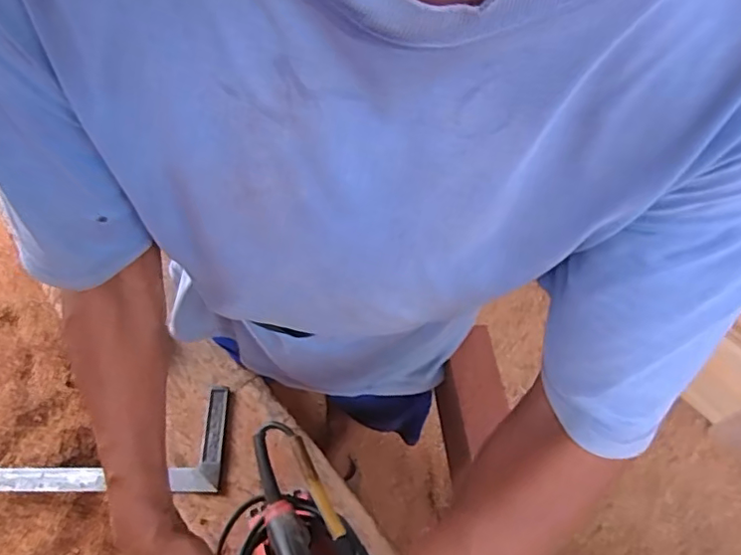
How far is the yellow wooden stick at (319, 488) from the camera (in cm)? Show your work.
Opposite edges: (293, 436), (341, 537)
True size: about 11.4 cm
Size in pixels = sqrt((341 - 293)^2 + (537 - 436)^2) = 112 px
Focal length: about 550 px
Distance from the camera = focal length * true size / size in pixels = 550 * 11.4 / 112 = 56.0 cm
